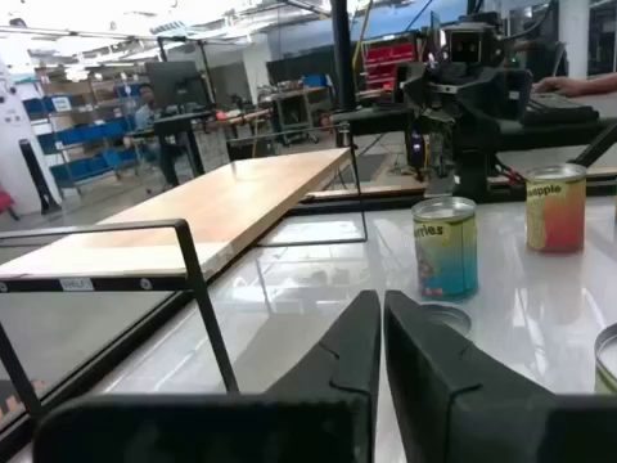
Which is more close to camera, the surface at (7, 192) or the surface at (584, 284)?
The surface at (584, 284).
Which is more close to camera, the surface at (75, 62) or the surface at (428, 419)?
The surface at (428, 419).
Which is more close to camera, the surface at (154, 224) or the surface at (40, 202)?
The surface at (154, 224).
distance camera the surface at (220, 315)
I need it in inches. No need to be exact.
20 inches or so.
Determine the distance from the surface at (75, 62) to the surface at (40, 202). I need it in inches. No need to be exact.
67 inches or so.
Between the surface at (428, 419) and the surface at (220, 315), how far is it (inches)? No need to be exact.
Close to 19 inches.
